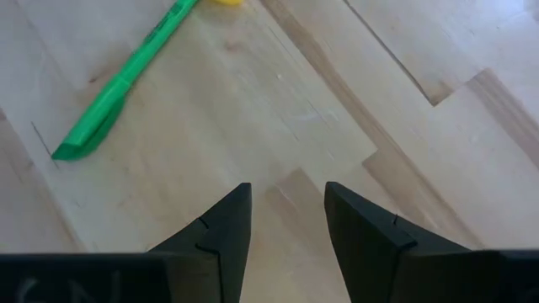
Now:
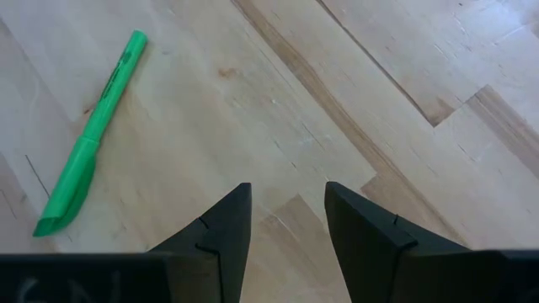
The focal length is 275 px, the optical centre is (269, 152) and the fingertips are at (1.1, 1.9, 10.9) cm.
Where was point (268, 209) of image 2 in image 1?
[270, 180]
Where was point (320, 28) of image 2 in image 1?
[327, 5]
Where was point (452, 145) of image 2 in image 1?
[451, 124]
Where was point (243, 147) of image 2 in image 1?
[248, 120]
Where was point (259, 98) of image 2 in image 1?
[265, 72]
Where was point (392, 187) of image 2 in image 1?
[392, 163]
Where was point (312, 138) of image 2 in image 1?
[315, 113]
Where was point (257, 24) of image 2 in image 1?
[265, 0]
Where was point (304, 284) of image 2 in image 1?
[305, 254]
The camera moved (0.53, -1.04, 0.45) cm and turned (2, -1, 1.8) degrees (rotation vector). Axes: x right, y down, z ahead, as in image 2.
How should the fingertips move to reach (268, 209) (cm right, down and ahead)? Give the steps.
In image 1: (270, 180)
Lens distortion: small
Corrected for the turn = (270, 180) rotated by (-2, 1, -1.8) degrees = (276, 190)
Parallax in y = 190 - 209 = -19 px
Pixels from centre = 190 - 152 = 38 px
Depth = (focal length * move down - pixels from centre * move ahead) / parallax = (275 * (-1.04) - 38 * 0.45) / (-19) = (-286 - 17.1) / (-19) = -303.1 / (-19) = 16.0 cm
Right of the camera = (x - centre x) * depth / focal length = (268 - 269) * 16.0 / 275 = -0.1 cm
Down from the camera = (y - centre y) * depth / focal length = (209 - 152) * 16.0 / 275 = 3.3 cm
From the fingertips = (right, down, depth) - fingertips = (-0.1, 3.3, 16.0) - (1.1, 1.9, 10.9) = (-1.2, 1.4, 5.1) cm
Between the fingers? no
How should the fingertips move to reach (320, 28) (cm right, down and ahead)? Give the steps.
In image 1: (327, 5)
Lens distortion: small
Corrected for the turn = (327, 5) rotated by (-2, 1, -1.8) degrees = (327, 15)
Parallax in y = 15 - 28 = -13 px
Pixels from centre = 15 - 152 = -137 px
Depth = (focal length * move down - pixels from centre * move ahead) / parallax = (275 * (-1.04) - (-137) * 0.45) / (-13) = (-286 - (-61.65)) / (-13) = -224.35 / (-13) = 17.3 cm
Right of the camera = (x - centre x) * depth / focal length = (320 - 269) * 17.3 / 275 = 3.2 cm
Down from the camera = (y - centre y) * depth / focal length = (28 - 152) * 17.3 / 275 = -7.8 cm
From the fingertips = (right, down, depth) - fingertips = (3.2, -7.8, 17.3) - (1.1, 1.9, 10.9) = (2.1, -9.7, 6.4) cm
Between the fingers? no
